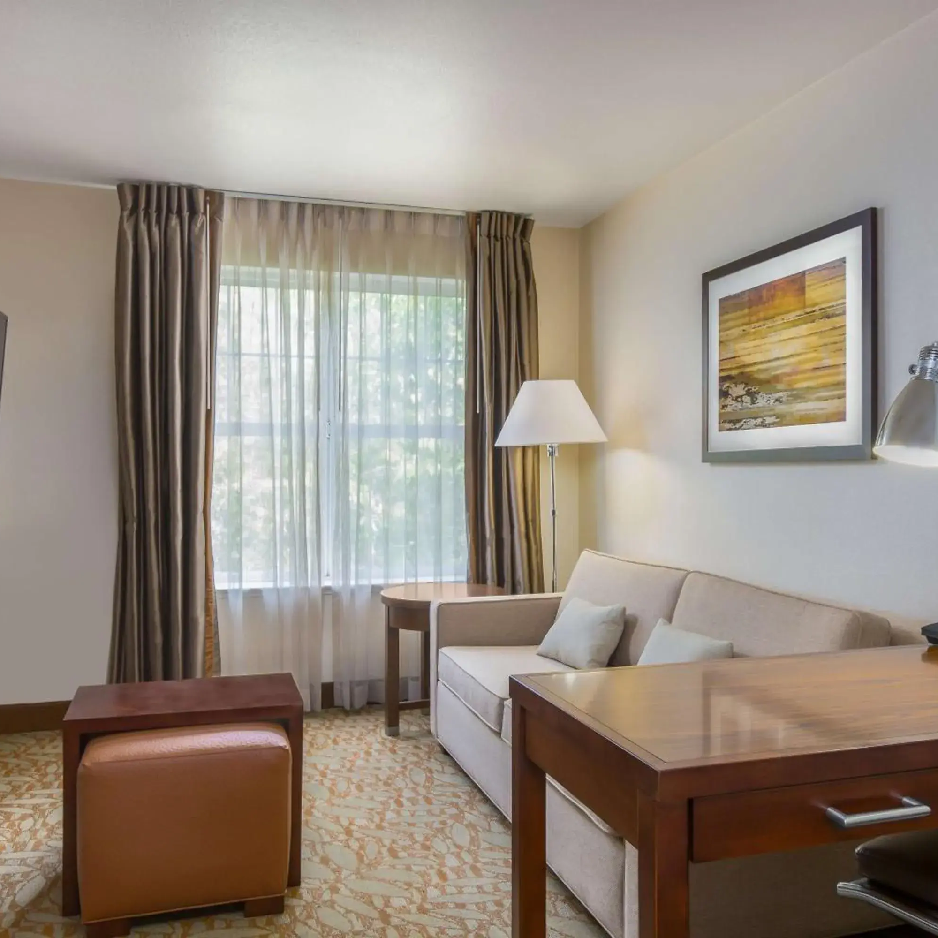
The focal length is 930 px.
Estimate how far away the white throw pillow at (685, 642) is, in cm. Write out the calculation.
Edges: (640, 655), (733, 648)
True size ≈ 28.8 cm
Apparent size = √((733 - 640)² + (655 - 648)²) = 93 px
Distance = focal length · true size / apparent size = 930 · 28.8 / 93 = 288.0 cm
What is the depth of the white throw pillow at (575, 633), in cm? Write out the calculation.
Edges: (594, 604), (569, 667)
True size ≈ 25.3 cm
Apparent size = √((594 - 569)² + (667 - 604)²) = 68 px
Distance = focal length · true size / apparent size = 930 · 25.3 / 68 = 346.0 cm
